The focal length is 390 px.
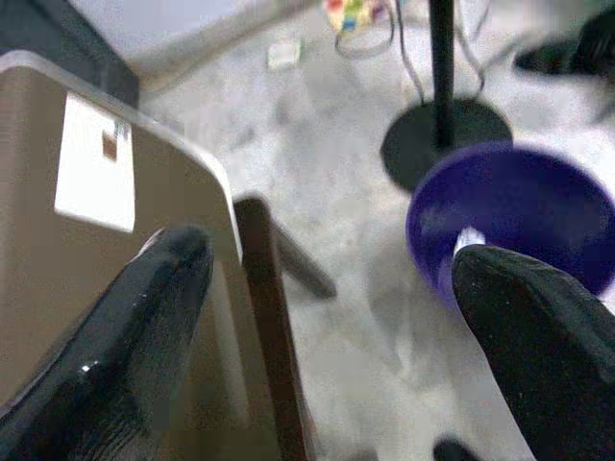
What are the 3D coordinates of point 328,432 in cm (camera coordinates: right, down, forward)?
(3.4, 39.2, 75.4)

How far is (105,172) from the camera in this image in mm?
260

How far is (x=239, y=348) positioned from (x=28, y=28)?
39.76 inches

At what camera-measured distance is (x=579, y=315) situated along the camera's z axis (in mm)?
64

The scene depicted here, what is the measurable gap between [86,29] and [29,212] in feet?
3.808

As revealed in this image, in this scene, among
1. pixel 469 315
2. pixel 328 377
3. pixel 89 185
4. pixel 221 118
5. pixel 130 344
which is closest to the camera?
pixel 130 344

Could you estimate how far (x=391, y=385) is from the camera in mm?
753

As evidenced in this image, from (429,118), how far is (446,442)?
681mm

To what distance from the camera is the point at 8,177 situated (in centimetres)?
20.9

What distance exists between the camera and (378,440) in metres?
0.725

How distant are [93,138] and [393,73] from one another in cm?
90.4

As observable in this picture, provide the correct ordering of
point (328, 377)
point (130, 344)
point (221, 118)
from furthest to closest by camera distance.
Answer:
point (221, 118), point (328, 377), point (130, 344)

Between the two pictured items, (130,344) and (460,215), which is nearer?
(130,344)

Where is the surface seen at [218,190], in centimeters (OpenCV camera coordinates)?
(-9.0, -3.9, 38.1)

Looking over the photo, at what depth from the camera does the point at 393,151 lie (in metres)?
0.919

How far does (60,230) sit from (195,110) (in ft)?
3.406

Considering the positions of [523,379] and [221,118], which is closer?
[523,379]

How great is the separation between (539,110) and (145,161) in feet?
2.927

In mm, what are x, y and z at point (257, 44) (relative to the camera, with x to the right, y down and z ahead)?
(-166, -575, 1201)

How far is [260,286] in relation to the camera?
0.448 metres

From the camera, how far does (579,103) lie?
0.859 metres

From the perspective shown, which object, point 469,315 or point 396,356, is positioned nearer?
point 469,315

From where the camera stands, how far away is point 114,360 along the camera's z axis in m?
0.056
